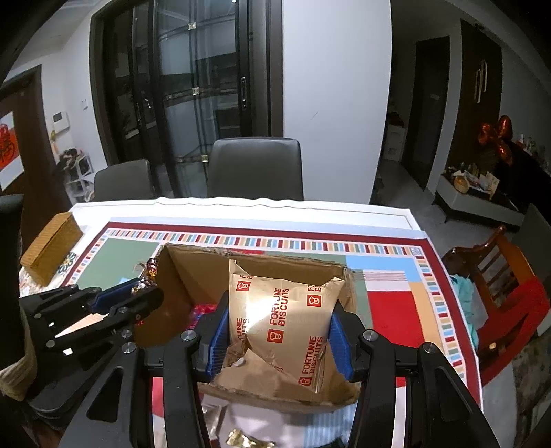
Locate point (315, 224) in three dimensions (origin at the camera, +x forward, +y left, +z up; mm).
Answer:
(520, -90, 32)

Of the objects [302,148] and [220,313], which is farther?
[302,148]

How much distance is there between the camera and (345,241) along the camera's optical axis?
0.469 meters

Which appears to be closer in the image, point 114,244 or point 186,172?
point 114,244

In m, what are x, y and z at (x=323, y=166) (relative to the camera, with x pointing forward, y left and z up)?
(1.241, -0.276, 0.438)

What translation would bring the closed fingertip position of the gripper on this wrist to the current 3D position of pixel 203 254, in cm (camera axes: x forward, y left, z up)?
(11.7, 9.3, 1.5)

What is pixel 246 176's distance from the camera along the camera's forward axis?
80.3 cm

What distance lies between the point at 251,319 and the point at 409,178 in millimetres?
3143

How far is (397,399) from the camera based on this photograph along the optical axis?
0.205 meters

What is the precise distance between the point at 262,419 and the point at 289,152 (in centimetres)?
79.0

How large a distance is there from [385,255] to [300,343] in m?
0.414

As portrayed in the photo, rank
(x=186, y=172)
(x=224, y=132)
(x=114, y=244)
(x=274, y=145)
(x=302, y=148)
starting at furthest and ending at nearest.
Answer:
(x=186, y=172), (x=224, y=132), (x=302, y=148), (x=274, y=145), (x=114, y=244)

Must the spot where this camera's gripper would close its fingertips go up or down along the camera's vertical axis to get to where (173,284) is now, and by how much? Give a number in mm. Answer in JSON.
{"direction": "down", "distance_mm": 30}

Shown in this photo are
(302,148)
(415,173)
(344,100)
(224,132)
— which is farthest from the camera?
(415,173)

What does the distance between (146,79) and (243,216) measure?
1.510 metres

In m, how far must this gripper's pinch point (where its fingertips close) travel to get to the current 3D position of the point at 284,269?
0.109

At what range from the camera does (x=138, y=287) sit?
0.144m

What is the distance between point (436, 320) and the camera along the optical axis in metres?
0.295

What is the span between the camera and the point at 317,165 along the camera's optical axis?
1242 mm

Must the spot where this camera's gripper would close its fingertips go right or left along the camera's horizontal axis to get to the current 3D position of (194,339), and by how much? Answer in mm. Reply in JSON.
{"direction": "left", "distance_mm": 34}

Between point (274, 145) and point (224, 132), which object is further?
point (224, 132)

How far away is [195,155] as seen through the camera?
141.1cm

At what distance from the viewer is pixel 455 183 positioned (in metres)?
1.483

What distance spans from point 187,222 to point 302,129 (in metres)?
0.895

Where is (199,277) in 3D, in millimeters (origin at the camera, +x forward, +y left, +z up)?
(274, 108, -55)

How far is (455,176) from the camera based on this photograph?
1487mm

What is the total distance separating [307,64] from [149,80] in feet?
3.654
